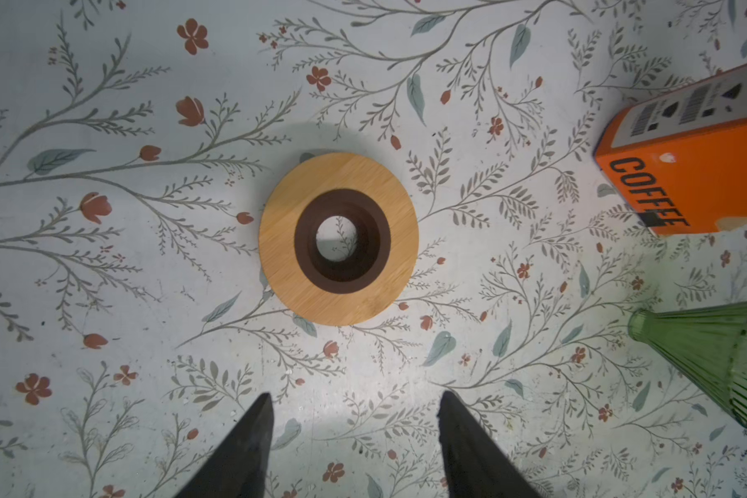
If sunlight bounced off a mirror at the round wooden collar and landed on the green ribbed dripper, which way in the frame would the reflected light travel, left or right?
right

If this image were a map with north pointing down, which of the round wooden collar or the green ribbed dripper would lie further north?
the green ribbed dripper

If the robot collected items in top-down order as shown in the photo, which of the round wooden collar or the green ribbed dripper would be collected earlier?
the round wooden collar

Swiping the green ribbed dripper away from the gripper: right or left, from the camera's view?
right

